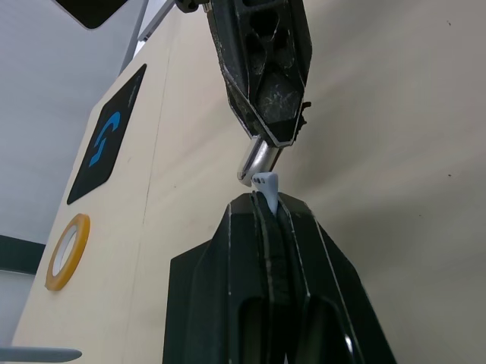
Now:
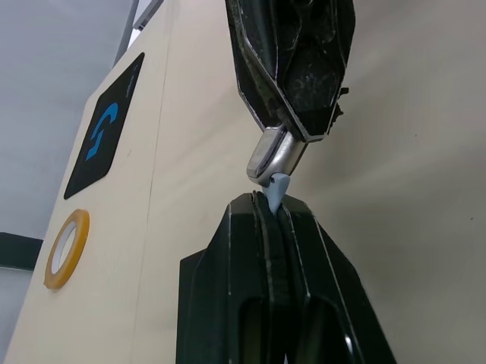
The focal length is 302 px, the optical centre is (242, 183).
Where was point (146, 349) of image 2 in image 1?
[138, 344]
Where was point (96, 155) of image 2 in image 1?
[99, 162]
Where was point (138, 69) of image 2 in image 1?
[140, 79]
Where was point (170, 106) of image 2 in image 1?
[168, 115]
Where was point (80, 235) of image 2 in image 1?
[80, 239]
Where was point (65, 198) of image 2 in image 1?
[68, 203]
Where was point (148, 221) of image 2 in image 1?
[144, 223]
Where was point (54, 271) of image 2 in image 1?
[55, 274]
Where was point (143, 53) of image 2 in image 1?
[145, 64]
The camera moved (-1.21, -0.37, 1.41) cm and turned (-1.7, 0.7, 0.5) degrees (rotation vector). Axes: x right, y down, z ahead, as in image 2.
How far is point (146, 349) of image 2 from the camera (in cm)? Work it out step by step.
Match in image 1: (138, 344)
Lens distortion: small
Without the rotation = (138, 344) rotated by (1.7, -0.7, -0.5) degrees = (137, 334)
Shift in y = 334 - 349 = -15 px
Pixels from centre = 334 - 183 = 151 px
Depth = (focal length × move down - pixels from centre × move ahead) / shift = (302 × (-0.37) - 151 × 1.41) / (-15) = (-111.74 - 212.91) / (-15) = -324.65 / (-15) = 21.6 cm
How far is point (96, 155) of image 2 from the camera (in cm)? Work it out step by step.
Match in image 1: (99, 162)
Lens distortion: small
Without the rotation = (99, 162) rotated by (1.7, -0.7, -0.5) degrees = (94, 154)
Shift in x = 94 - 96 = -2 px, too small to triangulate
Depth ≈ 49.5 cm
